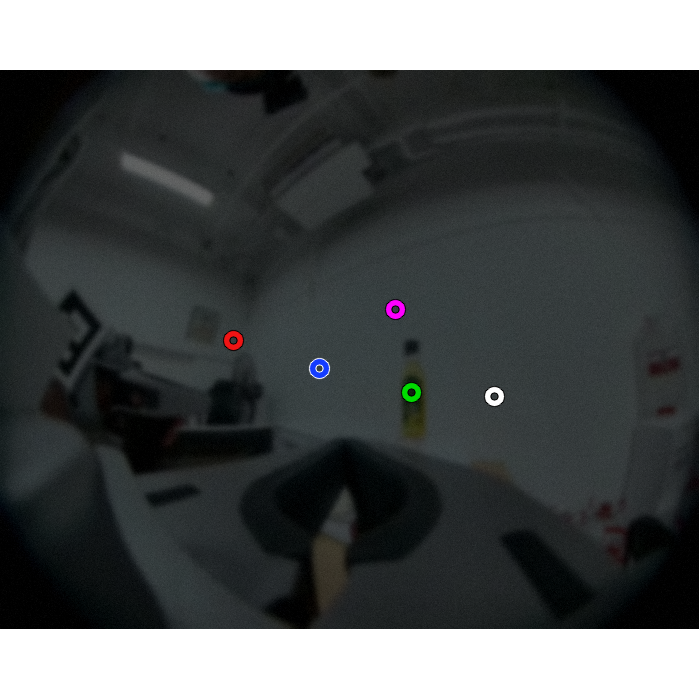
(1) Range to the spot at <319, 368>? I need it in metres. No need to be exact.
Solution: 1.35
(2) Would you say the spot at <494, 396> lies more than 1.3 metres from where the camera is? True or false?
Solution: False
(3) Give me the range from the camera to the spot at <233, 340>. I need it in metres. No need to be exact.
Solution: 2.47
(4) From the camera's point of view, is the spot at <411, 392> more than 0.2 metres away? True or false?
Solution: True
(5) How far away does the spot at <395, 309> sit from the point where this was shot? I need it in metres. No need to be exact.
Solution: 1.05
